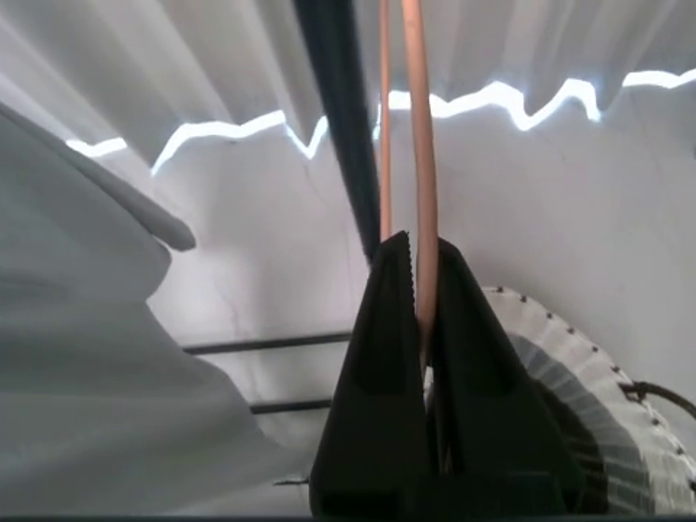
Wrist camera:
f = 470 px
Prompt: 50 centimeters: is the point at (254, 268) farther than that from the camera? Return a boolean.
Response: True

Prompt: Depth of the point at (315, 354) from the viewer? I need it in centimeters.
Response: About 109.2 centimeters

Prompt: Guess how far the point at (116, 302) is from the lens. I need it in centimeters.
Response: About 54.8 centimeters

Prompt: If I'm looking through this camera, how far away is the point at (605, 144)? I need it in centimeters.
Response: About 115.9 centimeters

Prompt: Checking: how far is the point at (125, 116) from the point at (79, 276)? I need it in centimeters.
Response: About 78.5 centimeters

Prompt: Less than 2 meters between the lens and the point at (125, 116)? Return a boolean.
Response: True

